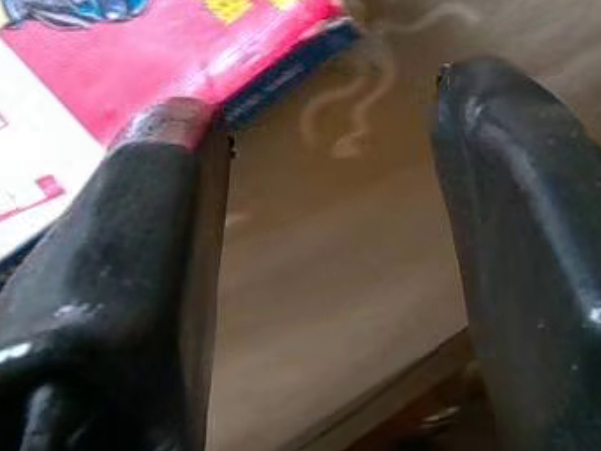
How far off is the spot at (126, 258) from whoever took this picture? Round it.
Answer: Seen from the camera, the spot at (126, 258) lies at a depth of 6 cm.
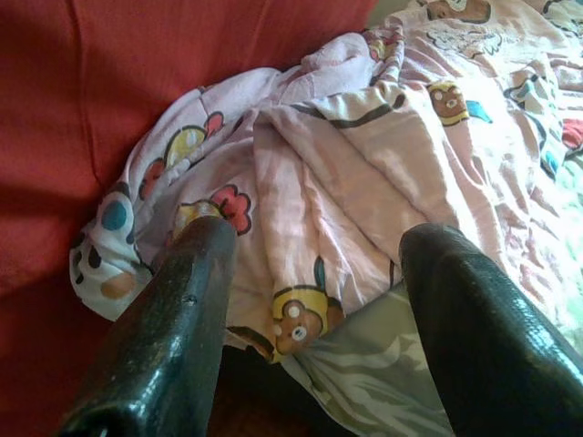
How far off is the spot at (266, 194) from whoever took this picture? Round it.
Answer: Seen from the camera, the spot at (266, 194) lies at a depth of 36 cm.
